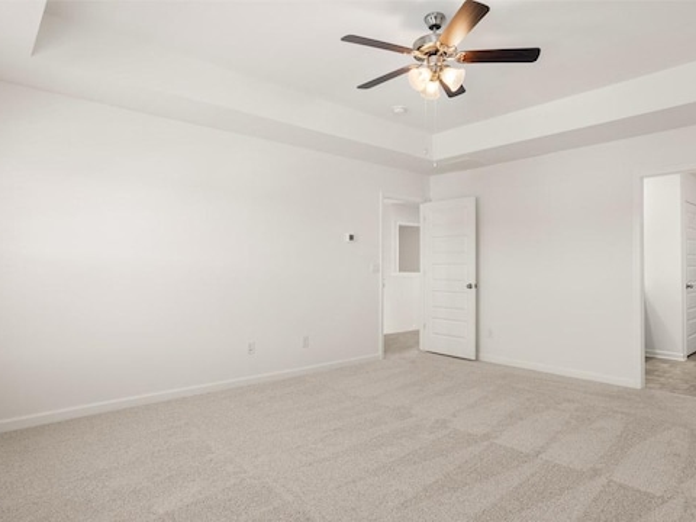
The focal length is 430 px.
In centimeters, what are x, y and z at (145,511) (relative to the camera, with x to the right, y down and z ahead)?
(-101, 126, 224)

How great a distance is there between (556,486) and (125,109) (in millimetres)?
4263

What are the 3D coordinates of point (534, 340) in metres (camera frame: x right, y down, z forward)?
(2.25, 0.95, 5.06)

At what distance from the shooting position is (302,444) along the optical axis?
3008 millimetres

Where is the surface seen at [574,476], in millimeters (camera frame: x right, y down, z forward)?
(1334, 1263, 2451)

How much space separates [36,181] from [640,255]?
214 inches

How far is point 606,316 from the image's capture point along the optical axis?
4453 mm

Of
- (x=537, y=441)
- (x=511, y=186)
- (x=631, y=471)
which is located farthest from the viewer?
(x=511, y=186)

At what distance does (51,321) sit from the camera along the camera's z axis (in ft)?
11.5

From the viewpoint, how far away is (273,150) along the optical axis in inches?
186

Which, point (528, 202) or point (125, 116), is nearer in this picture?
point (125, 116)

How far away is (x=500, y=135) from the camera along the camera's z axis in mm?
4631

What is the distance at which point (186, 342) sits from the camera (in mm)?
4149

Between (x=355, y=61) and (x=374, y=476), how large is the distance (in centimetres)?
302

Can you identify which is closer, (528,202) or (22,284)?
(22,284)

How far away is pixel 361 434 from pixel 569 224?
337 centimetres

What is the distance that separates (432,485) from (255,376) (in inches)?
102

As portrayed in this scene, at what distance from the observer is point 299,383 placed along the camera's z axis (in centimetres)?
452

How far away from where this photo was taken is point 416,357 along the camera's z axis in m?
5.76

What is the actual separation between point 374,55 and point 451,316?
3615 millimetres

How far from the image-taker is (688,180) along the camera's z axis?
18.7 ft

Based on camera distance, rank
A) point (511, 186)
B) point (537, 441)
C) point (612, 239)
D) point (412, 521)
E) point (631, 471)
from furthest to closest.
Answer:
point (511, 186)
point (612, 239)
point (537, 441)
point (631, 471)
point (412, 521)

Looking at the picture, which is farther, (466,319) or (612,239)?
(466,319)
